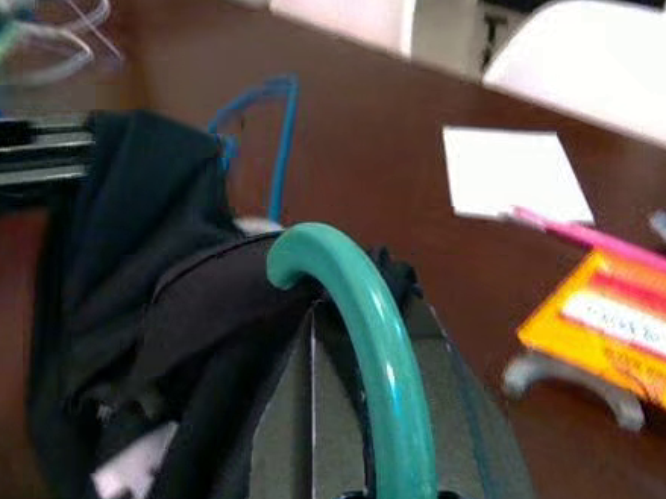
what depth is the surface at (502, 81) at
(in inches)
Estimated at 30.9 in.
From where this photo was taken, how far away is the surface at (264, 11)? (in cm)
Its depth is about 85.0 cm.
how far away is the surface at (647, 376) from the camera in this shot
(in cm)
I'd say 32.0 cm.
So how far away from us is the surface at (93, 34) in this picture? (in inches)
Roughly 29.9 in.
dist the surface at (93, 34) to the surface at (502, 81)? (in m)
They're about 0.529 m apart.
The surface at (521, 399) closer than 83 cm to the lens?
yes
